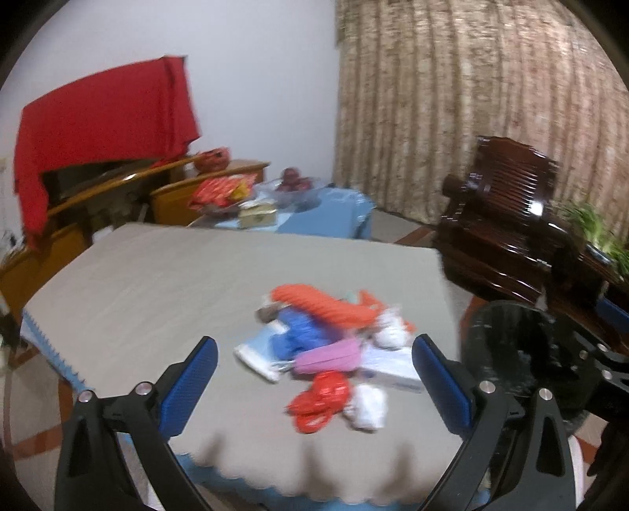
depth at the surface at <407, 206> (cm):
222.0
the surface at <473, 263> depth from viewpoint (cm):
117.9
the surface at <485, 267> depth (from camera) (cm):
112.4
